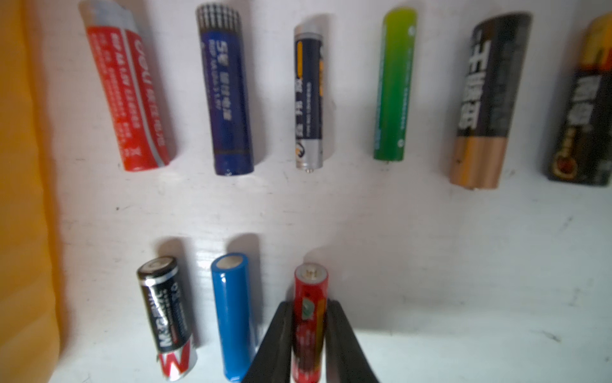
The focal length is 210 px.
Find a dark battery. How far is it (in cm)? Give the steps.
Position in the image: (220, 24)
Endpoints: (206, 91), (246, 86)
Span in the image = √((246 − 206)² + (91 − 86)²) = 40 px
Real span ≈ 1.2 cm
Depth = focal length × real span / span in the image = 210 × 1.2 / 40 = 6.3 cm
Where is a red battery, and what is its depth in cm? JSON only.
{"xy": [115, 40], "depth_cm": 6.4}
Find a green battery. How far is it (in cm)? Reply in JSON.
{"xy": [394, 75], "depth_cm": 6.7}
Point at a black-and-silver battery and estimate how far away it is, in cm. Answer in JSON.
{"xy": [309, 39], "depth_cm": 6.5}
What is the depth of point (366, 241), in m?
0.087
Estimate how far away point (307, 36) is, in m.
0.065
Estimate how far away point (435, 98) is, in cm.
7.5
